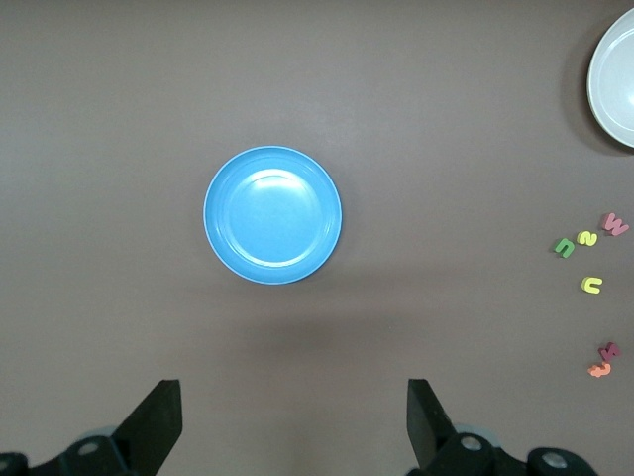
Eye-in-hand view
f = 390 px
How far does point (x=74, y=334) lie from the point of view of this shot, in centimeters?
About 59.7 cm.
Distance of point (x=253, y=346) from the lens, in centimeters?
About 59.6 cm.
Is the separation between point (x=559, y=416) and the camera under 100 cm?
Yep.
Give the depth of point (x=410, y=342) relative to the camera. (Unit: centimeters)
About 59.1 cm.
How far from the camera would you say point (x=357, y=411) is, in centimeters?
About 60.7 cm.
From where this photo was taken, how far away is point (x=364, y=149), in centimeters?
About 55.5 cm.
